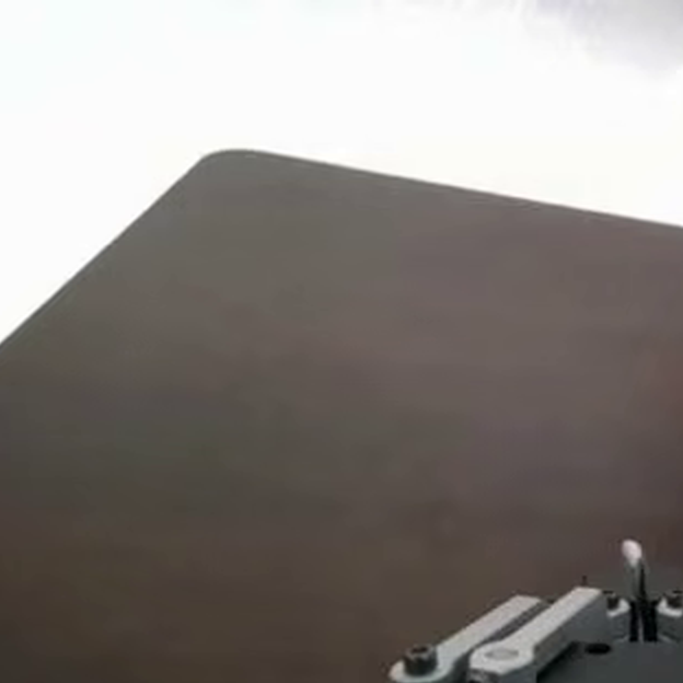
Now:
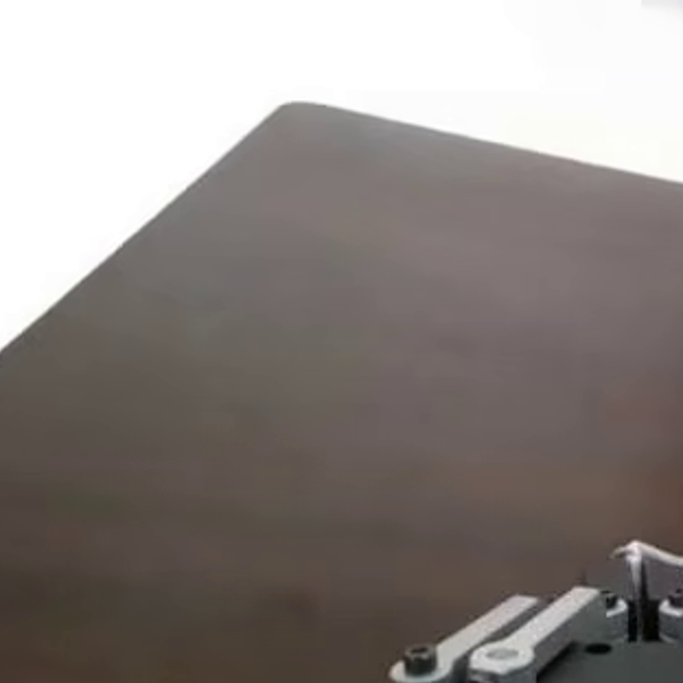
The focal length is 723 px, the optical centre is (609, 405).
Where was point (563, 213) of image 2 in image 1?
[559, 285]
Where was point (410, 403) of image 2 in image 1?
[352, 630]
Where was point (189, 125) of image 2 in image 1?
[119, 168]
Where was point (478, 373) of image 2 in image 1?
[451, 559]
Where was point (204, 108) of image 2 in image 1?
[135, 147]
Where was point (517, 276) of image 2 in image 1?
[503, 388]
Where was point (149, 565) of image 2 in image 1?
out of view
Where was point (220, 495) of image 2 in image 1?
out of view
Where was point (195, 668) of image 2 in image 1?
out of view
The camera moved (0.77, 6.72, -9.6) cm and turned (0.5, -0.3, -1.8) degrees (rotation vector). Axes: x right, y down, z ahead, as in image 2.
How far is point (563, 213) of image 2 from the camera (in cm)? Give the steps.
In image 1: (559, 285)
Lens distortion: small
Without the rotation = (559, 285) rotated by (-0.5, 0.3, 1.8) degrees = (567, 290)
Disparity in y = 290 − 213 = 77 px
Pixels from centre = 290 − 405 = -115 px
Depth = (focal length × move down − pixels from centre × move ahead) / disparity = (723 × 6.72 − (-115) × (-9.6)) / 77 = (4858.56 − 1104) / 77 = 3754.56 / 77 = 48.8 cm
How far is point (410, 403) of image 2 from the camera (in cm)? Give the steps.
In image 1: (352, 630)
Lens distortion: small
Without the rotation = (352, 630) rotated by (-0.5, 0.3, 1.8) degrees = (349, 628)
Disparity in y = 628 − 403 = 225 px
Pixels from centre = 628 − 405 = 223 px
Depth = (focal length × move down − pixels from centre × move ahead) / disparity = (723 × 6.72 − 223 × (-9.6)) / 225 = (4858.56 − (-2140.8)) / 225 = 6999.36 / 225 = 31.1 cm
